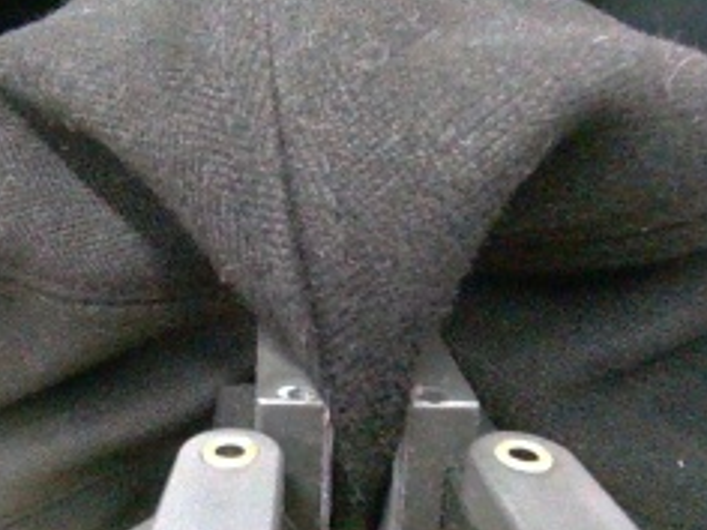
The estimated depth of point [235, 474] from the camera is 6.7 cm.
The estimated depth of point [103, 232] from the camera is 9.9 cm.
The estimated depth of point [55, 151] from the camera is 9.9 cm.
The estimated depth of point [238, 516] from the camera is 6.0 cm.
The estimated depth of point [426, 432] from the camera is 8.2 cm.
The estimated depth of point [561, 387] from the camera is 11.1 cm.
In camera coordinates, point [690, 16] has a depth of 138.5 cm.
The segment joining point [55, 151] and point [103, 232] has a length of 1.5 cm.
